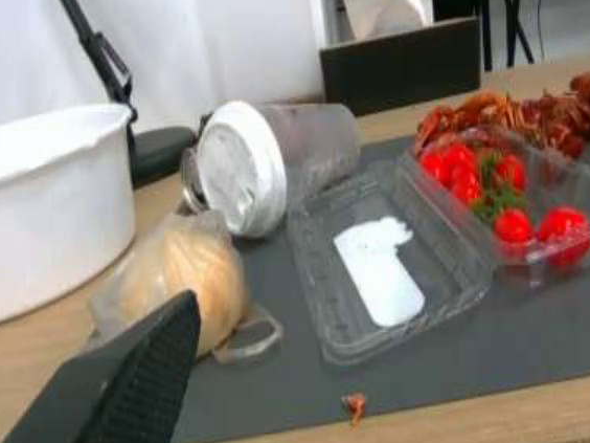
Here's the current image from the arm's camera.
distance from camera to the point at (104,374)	9 cm
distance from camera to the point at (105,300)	33 cm
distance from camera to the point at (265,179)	42 cm
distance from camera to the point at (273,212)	43 cm
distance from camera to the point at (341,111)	53 cm
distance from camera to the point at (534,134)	47 cm
